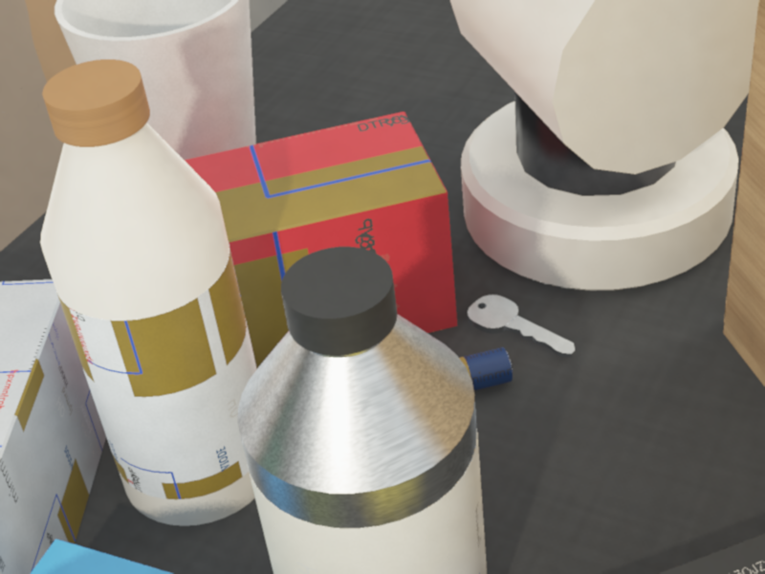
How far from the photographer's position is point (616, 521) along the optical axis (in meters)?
0.442

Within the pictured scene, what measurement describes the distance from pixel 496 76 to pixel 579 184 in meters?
0.174

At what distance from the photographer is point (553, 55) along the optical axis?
466 millimetres

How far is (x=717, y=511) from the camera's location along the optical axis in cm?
44.1

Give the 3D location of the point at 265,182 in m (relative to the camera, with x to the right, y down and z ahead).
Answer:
(-0.048, -0.043, 0.501)

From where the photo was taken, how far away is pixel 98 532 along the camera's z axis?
1.513 ft

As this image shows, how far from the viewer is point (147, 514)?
0.463m

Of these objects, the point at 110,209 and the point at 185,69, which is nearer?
the point at 110,209

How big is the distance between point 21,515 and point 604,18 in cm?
27.2

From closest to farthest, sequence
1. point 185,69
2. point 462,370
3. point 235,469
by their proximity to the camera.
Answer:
point 462,370 < point 235,469 < point 185,69

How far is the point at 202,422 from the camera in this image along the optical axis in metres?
0.429

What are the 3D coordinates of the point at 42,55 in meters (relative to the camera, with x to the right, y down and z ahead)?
(-0.295, -0.200, 1.066)

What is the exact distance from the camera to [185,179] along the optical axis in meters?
0.393

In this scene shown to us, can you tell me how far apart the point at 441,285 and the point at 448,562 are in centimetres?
17.2

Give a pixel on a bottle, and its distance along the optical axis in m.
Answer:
[148, 298], 0.390 m

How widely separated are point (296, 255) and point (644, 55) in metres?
0.156

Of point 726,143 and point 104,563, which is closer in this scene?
point 104,563

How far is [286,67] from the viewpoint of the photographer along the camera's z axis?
719 mm
